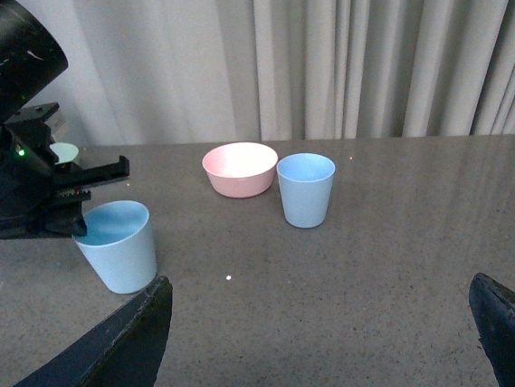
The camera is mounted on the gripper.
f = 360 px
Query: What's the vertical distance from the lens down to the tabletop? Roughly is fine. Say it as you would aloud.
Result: Thirty centimetres.
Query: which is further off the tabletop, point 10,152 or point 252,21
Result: Point 252,21.
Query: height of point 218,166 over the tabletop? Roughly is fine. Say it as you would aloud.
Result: Two centimetres.
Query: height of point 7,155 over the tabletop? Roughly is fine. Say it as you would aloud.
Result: Nineteen centimetres.
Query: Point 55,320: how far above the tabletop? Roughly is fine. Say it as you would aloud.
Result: Zero centimetres.
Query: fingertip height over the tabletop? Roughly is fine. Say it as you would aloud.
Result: Twenty-three centimetres.
